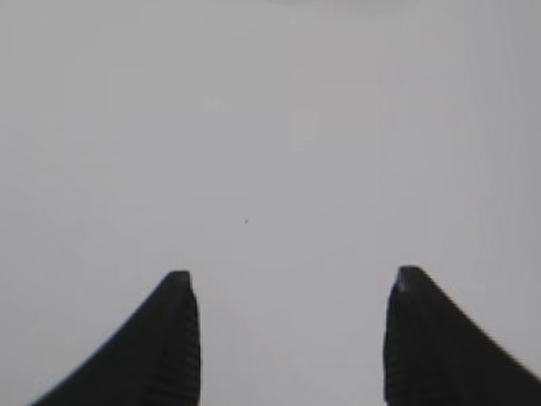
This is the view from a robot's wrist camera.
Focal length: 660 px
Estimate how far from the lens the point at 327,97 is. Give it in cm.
~43.4 centimetres.
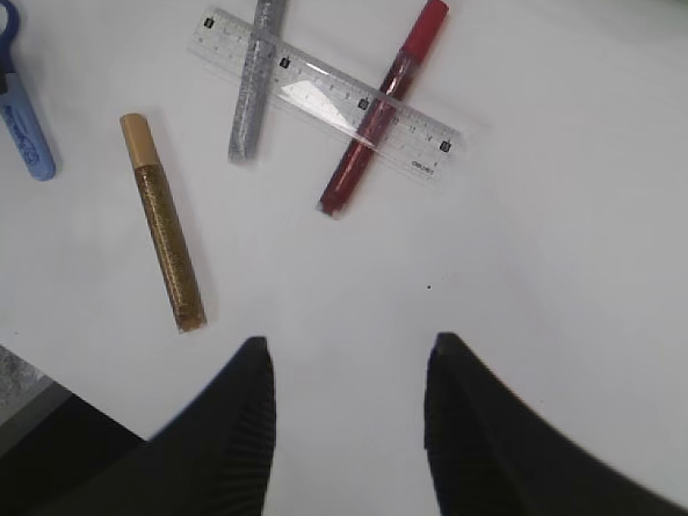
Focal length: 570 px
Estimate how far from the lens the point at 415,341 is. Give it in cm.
~31.5 centimetres.
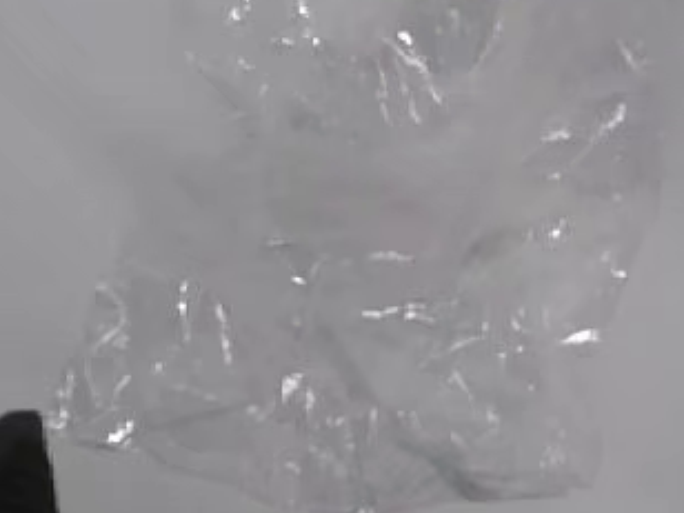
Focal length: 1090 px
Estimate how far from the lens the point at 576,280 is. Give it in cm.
~21.9 centimetres.
